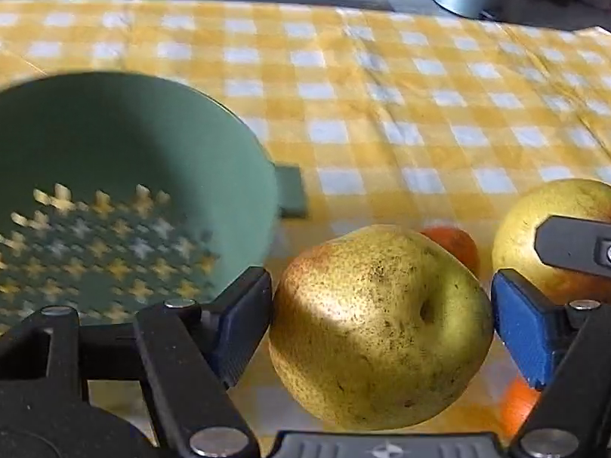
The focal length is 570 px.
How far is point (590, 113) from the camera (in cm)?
57.4
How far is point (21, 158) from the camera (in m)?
0.288
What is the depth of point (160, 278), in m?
0.300
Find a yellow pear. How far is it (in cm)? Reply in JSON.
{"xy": [381, 327], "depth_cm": 12.9}
